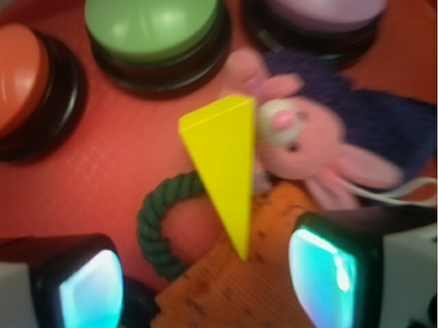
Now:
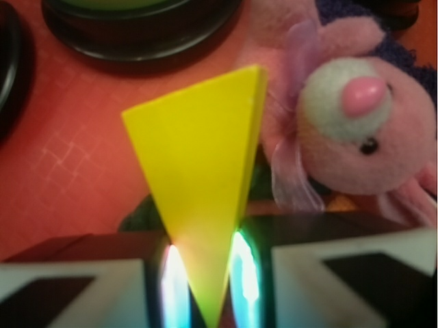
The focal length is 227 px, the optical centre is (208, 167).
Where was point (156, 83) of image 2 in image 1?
[170, 104]
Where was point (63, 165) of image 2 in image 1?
[107, 158]
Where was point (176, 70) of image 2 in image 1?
[184, 95]
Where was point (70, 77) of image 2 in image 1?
[111, 99]
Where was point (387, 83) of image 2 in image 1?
[299, 112]
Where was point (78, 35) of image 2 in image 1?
[119, 72]
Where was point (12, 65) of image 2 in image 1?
[74, 90]
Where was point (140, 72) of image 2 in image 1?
[160, 97]
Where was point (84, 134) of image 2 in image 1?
[121, 138]
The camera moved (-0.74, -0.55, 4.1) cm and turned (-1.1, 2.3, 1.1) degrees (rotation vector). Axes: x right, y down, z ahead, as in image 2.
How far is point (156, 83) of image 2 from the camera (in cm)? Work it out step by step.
Same point in image 1: (170, 104)
Lens distortion: small
Corrected for the turn = (170, 104) rotated by (1.1, -2.3, -1.1) degrees = (159, 100)
Disparity in y = 100 − 83 = 17 px
Pixels from centre = 100 − 167 = -67 px
Depth = (focal length × move down − pixels from centre × move ahead) / disparity = (227 × (-0.55) − (-67) × 4.1) / 17 = (-124.85 − (-274.7)) / 17 = 149.85 / 17 = 8.8 cm
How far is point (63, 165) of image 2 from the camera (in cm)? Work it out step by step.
Same point in image 1: (107, 158)
Lens distortion: small
Corrected for the turn = (107, 158) rotated by (1.1, -2.3, -1.1) degrees = (96, 155)
Disparity in x = 96 − 63 = 33 px
Pixels from centre = 96 − 208 = -112 px
Depth = (focal length × move right − pixels from centre × move ahead) / disparity = (227 × (-0.74) − (-112) × 4.1) / 33 = (-167.98 − (-459.2)) / 33 = 291.22 / 33 = 8.8 cm
